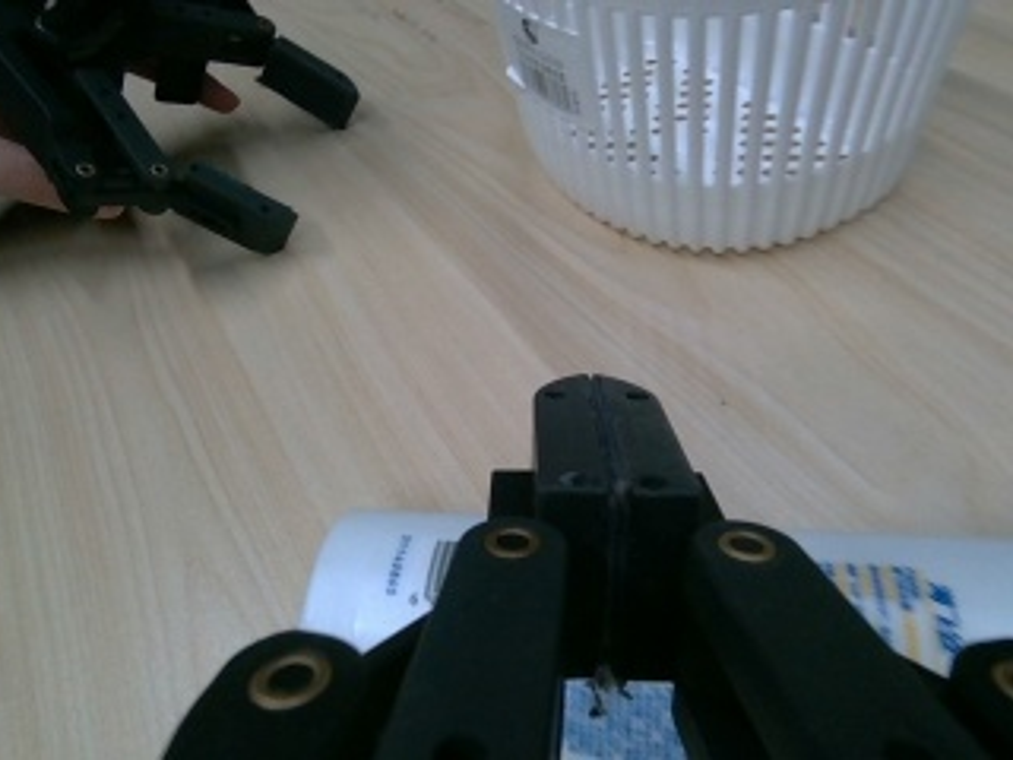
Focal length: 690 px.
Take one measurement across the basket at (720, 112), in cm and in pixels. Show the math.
Actual span ~ 12.4 cm
Edge pixels: (527, 126), (919, 126)
Span in the image = 919 - 527 = 392 px
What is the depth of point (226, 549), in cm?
19.9
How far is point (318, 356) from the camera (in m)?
0.238
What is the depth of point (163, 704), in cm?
17.5
